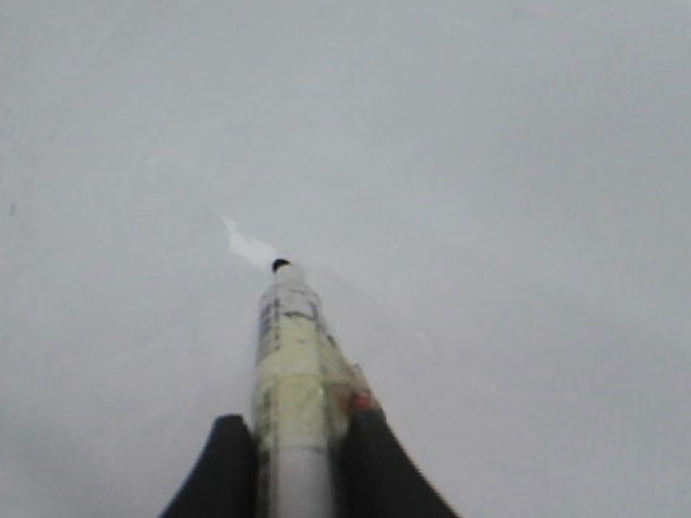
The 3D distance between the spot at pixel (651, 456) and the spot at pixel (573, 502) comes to 1.9 centimeters.
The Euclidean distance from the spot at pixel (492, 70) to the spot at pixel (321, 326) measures 8.1 centimeters.
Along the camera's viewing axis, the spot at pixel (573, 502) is 15.9 centimeters out.
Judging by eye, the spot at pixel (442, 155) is 19.3 centimeters from the camera.
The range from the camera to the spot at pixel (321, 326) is 18.8 centimeters.
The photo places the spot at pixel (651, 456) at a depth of 15.7 centimeters.
